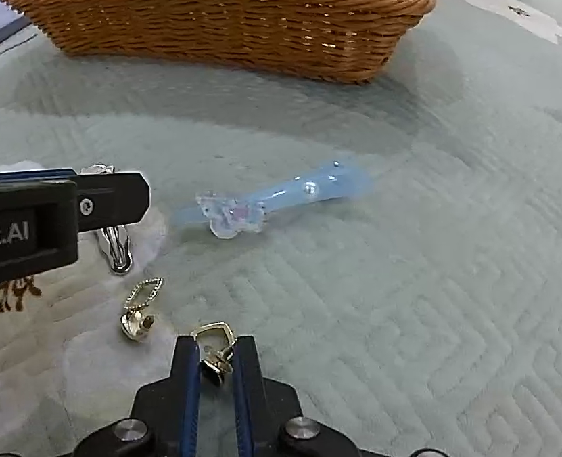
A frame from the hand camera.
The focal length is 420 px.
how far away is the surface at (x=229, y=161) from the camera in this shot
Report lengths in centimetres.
approximately 18.1 centimetres
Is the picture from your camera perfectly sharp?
No, it looks a little soft and grainy, though the main objects are still easy to make out.
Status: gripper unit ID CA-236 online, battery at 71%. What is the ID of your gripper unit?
CA-236
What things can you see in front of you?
I can see a brown wicker basket, a pale blue hair clip, a silver hair clip and gold earrings on a quilted cover.
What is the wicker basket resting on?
On the quilted cover
